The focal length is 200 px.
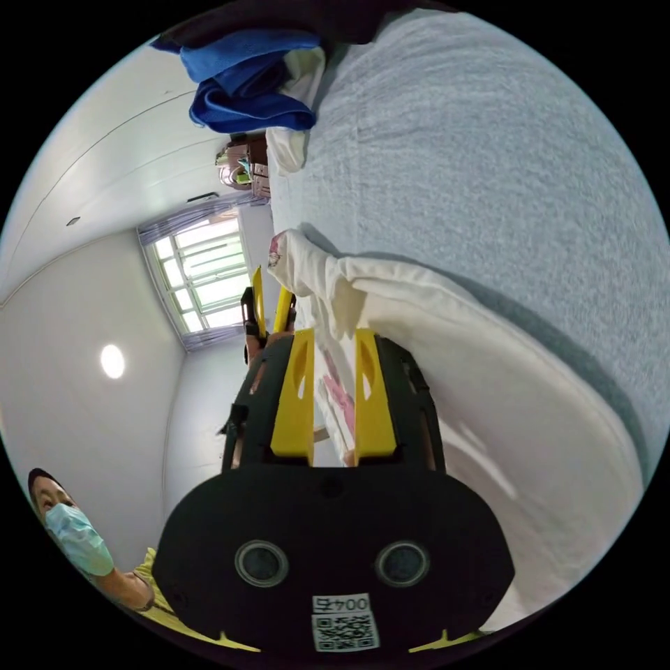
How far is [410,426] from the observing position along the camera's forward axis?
2.65 inches

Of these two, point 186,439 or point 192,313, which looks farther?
point 192,313

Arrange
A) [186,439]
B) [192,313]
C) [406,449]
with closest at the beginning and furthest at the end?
[406,449]
[186,439]
[192,313]

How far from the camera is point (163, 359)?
9.581 ft

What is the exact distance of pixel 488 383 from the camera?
0.228ft

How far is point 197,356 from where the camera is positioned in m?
3.773

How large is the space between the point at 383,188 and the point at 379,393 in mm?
121

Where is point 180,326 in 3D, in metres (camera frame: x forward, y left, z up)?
(3.612, 3.587, 0.318)

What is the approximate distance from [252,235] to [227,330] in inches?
83.43

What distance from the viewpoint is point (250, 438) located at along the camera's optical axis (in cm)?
6.2

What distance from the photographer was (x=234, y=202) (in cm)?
258.2

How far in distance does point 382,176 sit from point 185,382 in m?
4.527

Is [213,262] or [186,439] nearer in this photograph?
[186,439]

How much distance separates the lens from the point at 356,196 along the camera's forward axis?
0.432ft

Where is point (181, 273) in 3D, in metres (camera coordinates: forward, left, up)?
(3.056, 3.124, 1.331)

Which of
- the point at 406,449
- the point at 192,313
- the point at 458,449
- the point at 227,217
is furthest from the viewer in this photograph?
the point at 192,313

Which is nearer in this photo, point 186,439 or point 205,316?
point 186,439

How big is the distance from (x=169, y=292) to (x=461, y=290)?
192.05 inches

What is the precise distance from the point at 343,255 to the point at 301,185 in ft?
0.581

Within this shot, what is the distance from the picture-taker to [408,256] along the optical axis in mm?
104

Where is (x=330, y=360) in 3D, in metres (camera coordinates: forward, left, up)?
(0.364, 0.012, -0.038)

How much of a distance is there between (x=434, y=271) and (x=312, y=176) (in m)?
0.223

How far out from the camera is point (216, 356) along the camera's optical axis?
3.766 m
